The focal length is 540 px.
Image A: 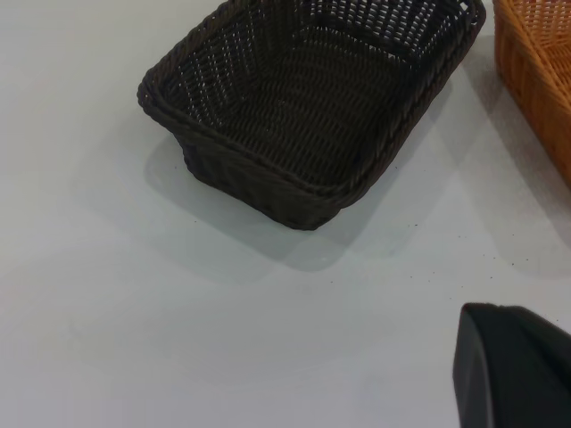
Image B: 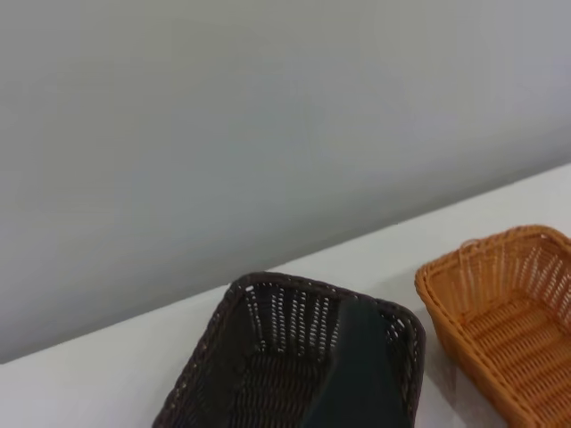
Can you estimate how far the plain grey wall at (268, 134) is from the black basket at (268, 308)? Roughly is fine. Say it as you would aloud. twenty-two centimetres
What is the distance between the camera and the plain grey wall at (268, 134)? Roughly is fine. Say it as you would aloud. sixty-eight centimetres
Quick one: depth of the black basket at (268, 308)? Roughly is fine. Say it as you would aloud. sixty centimetres
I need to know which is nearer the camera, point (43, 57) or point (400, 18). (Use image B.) point (43, 57)
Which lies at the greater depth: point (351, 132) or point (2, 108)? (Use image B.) point (351, 132)
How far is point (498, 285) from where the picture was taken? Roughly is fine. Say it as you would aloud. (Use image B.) sixty-eight centimetres
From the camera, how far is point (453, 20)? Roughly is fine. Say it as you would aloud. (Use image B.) seventy centimetres
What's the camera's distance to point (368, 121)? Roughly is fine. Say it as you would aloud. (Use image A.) fifty-five centimetres
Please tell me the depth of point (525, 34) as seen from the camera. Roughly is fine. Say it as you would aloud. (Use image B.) seventy-eight centimetres
